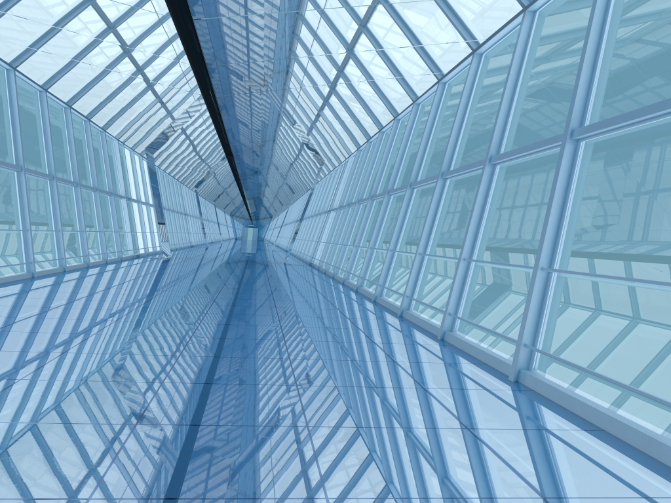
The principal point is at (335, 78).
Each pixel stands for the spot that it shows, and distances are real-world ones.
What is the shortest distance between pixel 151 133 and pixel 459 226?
51.6 feet

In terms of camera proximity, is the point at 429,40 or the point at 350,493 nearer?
the point at 350,493

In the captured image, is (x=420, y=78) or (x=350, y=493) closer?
(x=350, y=493)

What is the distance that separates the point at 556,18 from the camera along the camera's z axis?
42313 millimetres

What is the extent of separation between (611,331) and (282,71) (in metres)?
34.8

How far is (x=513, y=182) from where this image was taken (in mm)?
31904

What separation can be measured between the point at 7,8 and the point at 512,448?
822 centimetres

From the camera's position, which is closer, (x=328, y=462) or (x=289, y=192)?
(x=328, y=462)

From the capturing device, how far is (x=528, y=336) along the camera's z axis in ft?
16.1

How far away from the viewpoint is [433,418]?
366 centimetres

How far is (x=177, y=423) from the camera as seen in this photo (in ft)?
10.8

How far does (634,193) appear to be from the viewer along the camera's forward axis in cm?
3870

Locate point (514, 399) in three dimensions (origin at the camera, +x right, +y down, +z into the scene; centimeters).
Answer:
(135, 244, 421)

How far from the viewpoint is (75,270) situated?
14.0 meters

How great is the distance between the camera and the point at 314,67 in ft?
31.1

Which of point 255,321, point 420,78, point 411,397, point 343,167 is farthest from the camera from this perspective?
point 343,167

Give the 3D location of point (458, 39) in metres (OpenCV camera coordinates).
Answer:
(2.02, -0.64, 9.13)

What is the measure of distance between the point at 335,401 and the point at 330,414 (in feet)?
1.03

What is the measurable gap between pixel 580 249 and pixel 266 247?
28.0m

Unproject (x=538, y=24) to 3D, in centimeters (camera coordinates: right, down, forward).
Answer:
(1514, -403, 4128)

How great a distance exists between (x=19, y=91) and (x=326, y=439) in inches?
1375

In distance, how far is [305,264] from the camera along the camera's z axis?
2243cm

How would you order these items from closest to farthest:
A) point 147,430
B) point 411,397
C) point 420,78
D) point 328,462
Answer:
point 328,462
point 147,430
point 411,397
point 420,78
